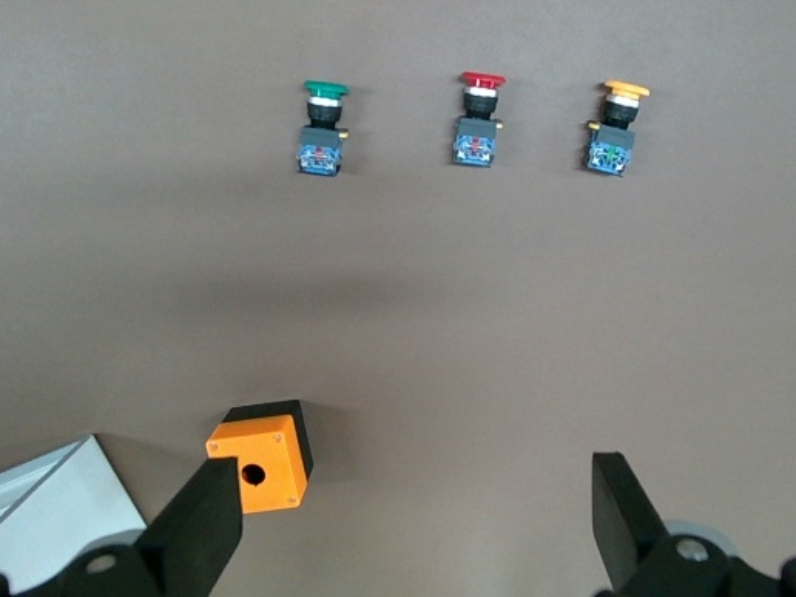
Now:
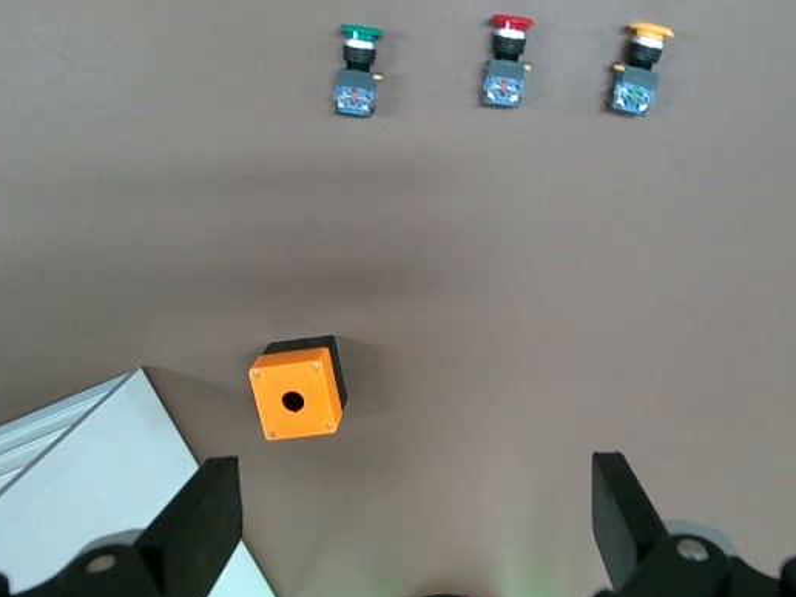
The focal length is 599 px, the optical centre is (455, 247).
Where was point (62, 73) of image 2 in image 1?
[10, 127]
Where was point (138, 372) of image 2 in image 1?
[89, 440]
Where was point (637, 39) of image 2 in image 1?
[613, 98]
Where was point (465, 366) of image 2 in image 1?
[437, 431]
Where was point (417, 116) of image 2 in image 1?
[385, 174]
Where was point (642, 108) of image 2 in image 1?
[618, 168]
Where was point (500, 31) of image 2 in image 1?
[471, 89]
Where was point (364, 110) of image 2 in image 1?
[329, 169]
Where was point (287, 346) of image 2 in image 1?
[249, 412]
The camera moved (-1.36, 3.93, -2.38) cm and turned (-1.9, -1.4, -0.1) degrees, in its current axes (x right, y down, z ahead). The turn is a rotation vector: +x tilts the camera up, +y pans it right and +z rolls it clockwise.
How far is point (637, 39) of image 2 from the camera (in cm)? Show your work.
In image 1: (613, 98)
Lens distortion: small
Corrected for the turn = (613, 98) rotated by (1.9, 1.4, 0.1) degrees = (631, 76)
Shift in y = 76 − 39 = 37 px
Pixels from centre = 76 − 247 = -171 px
Depth = (focal length × move down − pixels from centre × move ahead) ÷ shift = (599 × 3.93 − (-171) × (-2.38)) ÷ 37 = (2354.07 − 406.98) ÷ 37 = 1947.09 ÷ 37 = 52.6 cm
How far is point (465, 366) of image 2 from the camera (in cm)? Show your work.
In image 1: (437, 431)
Lens distortion: small
Corrected for the turn = (437, 431) rotated by (1.9, 1.4, 0.1) degrees = (451, 409)
Shift in y = 409 − 366 = 43 px
Pixels from centre = 409 − 247 = 162 px
Depth = (focal length × move down − pixels from centre × move ahead) ÷ shift = (599 × 3.93 − 162 × (-2.38)) ÷ 43 = (2354.07 − (-385.56)) ÷ 43 = 2739.63 ÷ 43 = 63.7 cm
